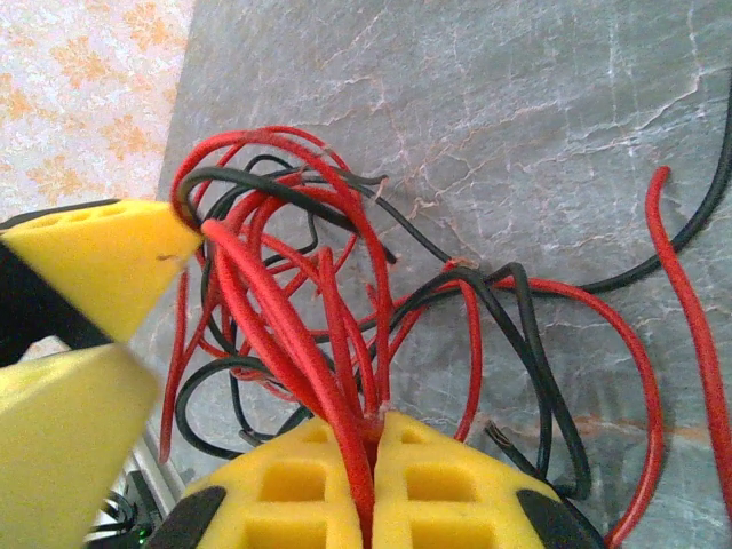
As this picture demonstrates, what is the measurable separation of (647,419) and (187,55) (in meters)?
0.571

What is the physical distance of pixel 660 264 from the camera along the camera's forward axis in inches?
4.86

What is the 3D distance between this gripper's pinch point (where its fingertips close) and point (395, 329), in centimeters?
10.5

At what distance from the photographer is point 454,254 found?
0.590 feet

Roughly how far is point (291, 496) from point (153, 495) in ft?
1.334

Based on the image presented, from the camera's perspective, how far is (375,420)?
0.086m

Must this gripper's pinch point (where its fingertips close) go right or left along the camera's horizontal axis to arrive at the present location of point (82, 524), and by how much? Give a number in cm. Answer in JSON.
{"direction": "left", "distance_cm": 5.0}

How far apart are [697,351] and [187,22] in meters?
0.676

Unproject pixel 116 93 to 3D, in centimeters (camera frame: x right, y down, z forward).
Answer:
(-31.9, -22.3, 55.6)

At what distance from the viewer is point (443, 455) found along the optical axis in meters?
0.072

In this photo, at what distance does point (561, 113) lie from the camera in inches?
6.01

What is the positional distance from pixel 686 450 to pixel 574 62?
12.4cm

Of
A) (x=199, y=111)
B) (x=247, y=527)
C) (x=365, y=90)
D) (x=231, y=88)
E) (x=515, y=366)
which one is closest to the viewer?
(x=247, y=527)

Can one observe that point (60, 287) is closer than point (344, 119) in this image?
Yes

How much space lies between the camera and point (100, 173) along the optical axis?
562mm

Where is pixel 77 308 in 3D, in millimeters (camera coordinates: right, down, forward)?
(-107, 14, 162)

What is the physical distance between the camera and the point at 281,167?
0.992 ft

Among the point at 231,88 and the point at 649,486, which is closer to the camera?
the point at 649,486

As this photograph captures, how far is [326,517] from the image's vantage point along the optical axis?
0.188 feet

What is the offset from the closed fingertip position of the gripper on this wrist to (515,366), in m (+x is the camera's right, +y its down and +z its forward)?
(0.049, -0.002, 0.059)

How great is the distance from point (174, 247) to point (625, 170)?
0.153 metres

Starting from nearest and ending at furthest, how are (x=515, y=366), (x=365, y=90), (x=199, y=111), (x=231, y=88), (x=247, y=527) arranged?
(x=247, y=527)
(x=515, y=366)
(x=365, y=90)
(x=231, y=88)
(x=199, y=111)

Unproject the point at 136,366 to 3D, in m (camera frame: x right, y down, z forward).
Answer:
(-0.046, 0.019, 0.087)

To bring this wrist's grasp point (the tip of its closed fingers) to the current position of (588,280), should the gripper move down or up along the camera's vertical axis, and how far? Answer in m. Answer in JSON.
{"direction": "up", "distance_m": 0.032}

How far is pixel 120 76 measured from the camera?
1.820 ft

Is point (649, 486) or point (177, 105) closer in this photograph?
point (649, 486)

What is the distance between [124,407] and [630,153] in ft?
0.485
